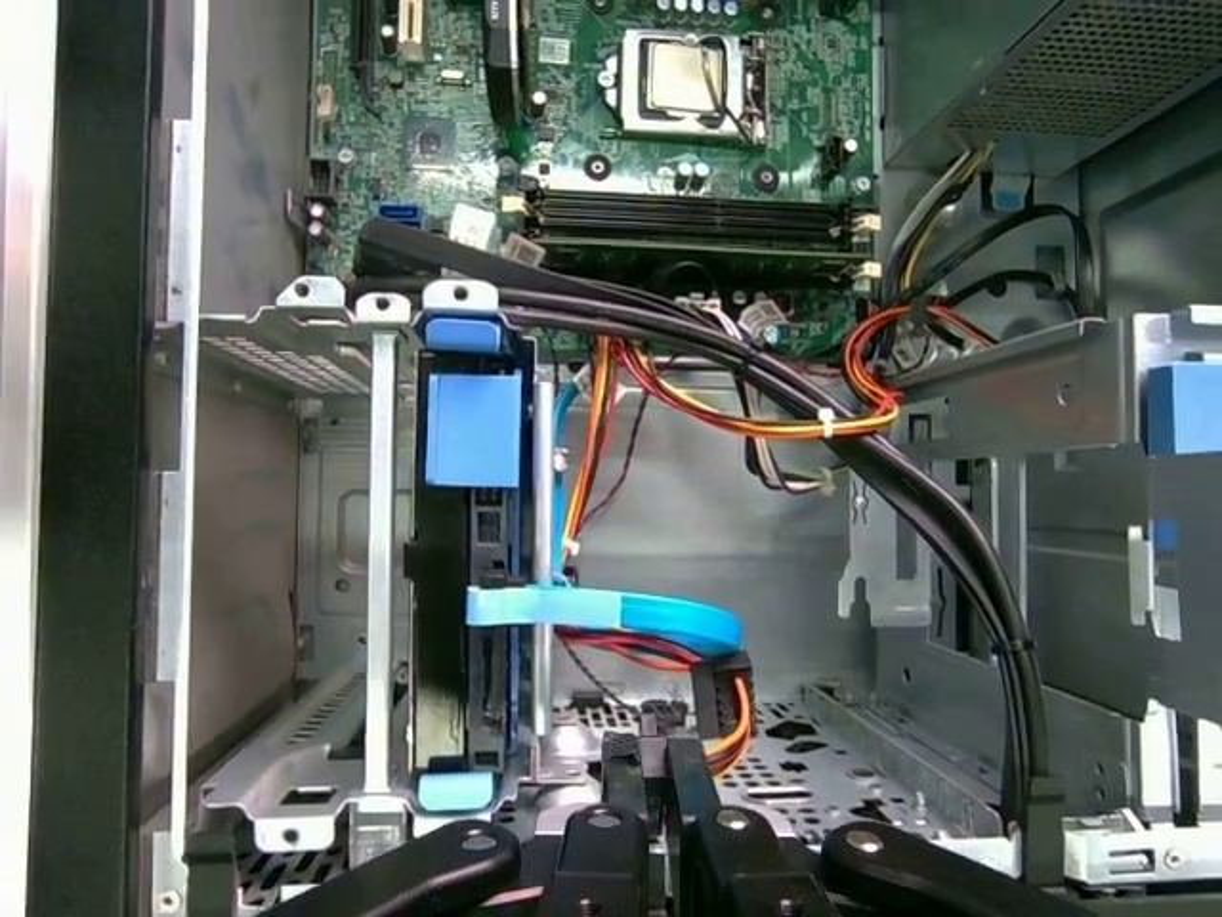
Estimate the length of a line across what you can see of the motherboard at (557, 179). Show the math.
True size ≈ 24.1 cm
Opposite edges: (312, 179), (873, 179)
Size in the image = 873 - 312 = 561 px
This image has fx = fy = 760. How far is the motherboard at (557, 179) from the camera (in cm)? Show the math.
Distance from the camera = focal length · true size / size in the image = 760 · 24.1 / 561 = 32.6 cm
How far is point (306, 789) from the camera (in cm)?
18.3
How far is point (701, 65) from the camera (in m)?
0.323
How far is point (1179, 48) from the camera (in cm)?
25.6
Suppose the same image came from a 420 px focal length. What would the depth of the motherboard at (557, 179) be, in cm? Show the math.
Distance from the camera = focal length · true size / size in the image = 420 · 24.1 / 561 = 18.0 cm
